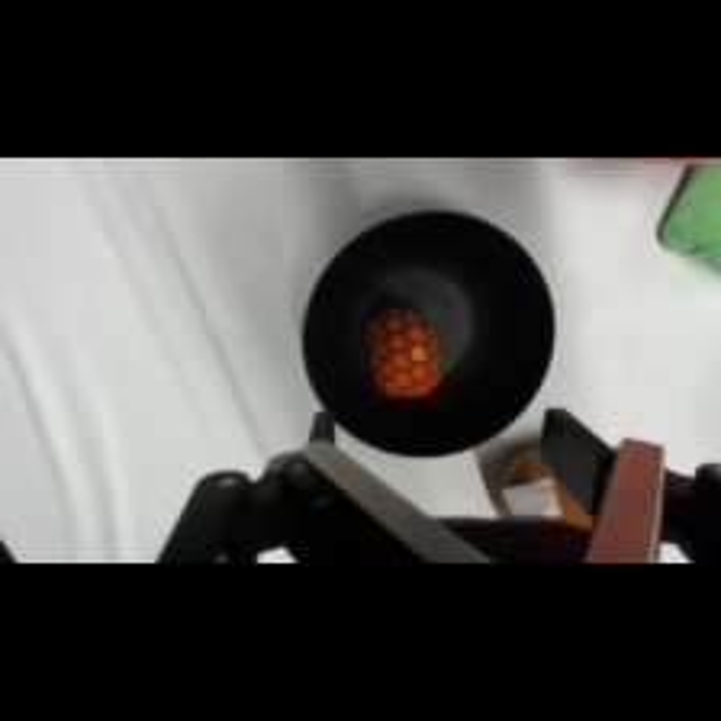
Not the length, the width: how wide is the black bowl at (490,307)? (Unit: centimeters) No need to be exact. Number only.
18
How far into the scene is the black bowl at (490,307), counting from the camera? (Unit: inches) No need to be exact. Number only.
12
